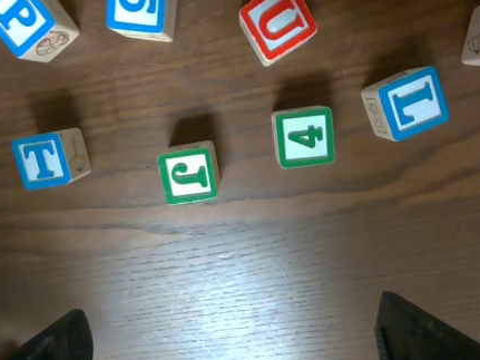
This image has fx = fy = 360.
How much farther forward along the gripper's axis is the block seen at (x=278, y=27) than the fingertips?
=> 5.0 in
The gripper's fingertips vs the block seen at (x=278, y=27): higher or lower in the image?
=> lower
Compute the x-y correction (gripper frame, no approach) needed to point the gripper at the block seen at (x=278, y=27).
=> 1.1 in right and 2.9 in up
